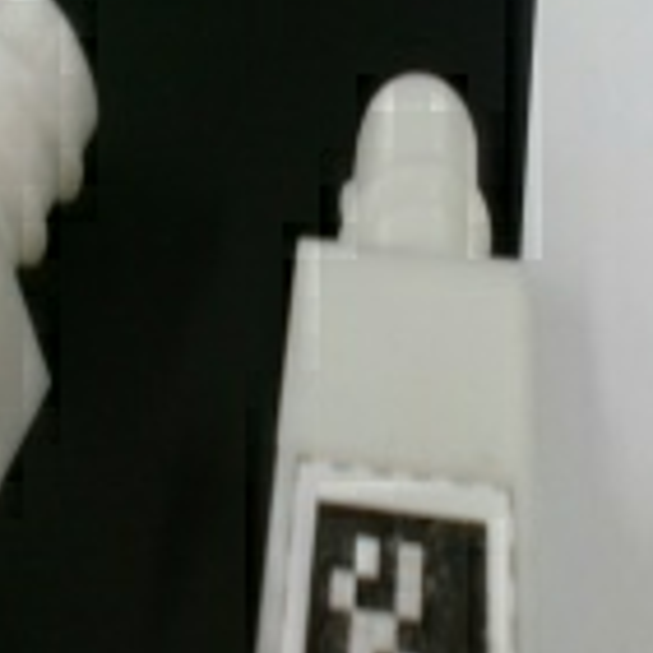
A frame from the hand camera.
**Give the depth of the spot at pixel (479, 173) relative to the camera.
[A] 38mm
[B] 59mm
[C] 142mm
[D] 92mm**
[C] 142mm

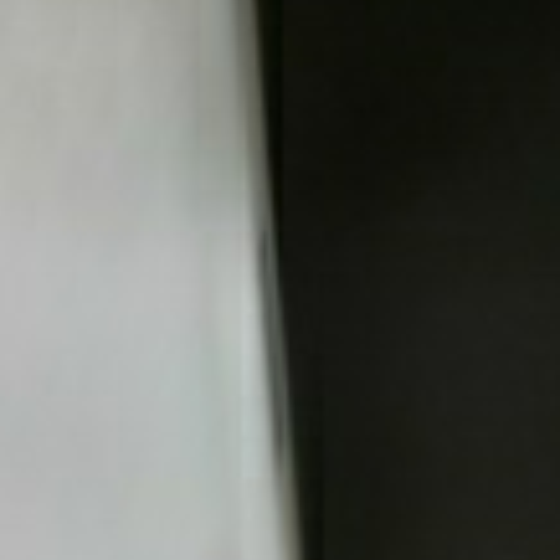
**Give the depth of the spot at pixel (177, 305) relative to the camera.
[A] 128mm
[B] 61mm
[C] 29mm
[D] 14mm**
[A] 128mm

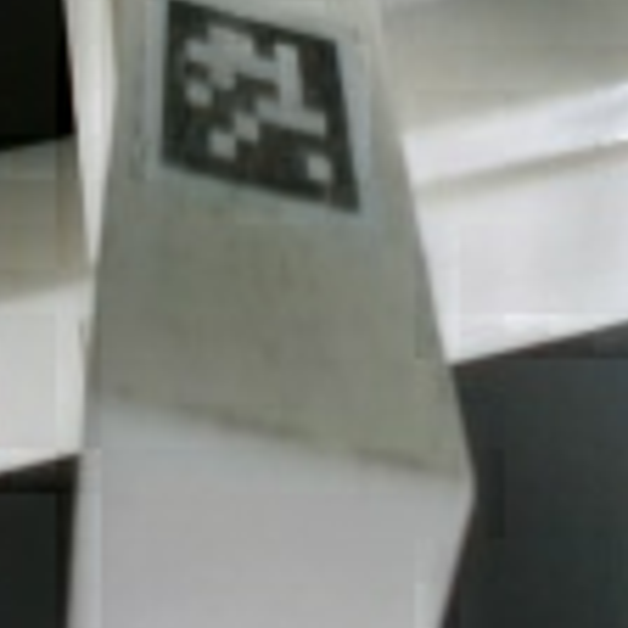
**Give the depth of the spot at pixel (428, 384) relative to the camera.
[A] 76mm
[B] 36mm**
[A] 76mm

